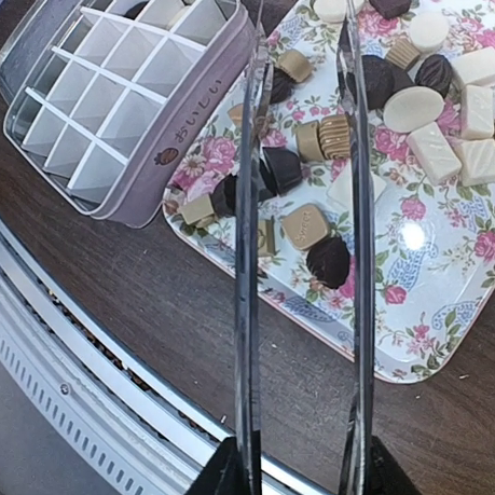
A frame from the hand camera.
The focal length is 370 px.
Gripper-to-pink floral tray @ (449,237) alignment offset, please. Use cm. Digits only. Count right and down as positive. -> [9.2, -1.2]
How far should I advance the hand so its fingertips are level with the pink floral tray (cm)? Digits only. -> 13.7
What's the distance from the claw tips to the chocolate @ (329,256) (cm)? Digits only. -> 12.9
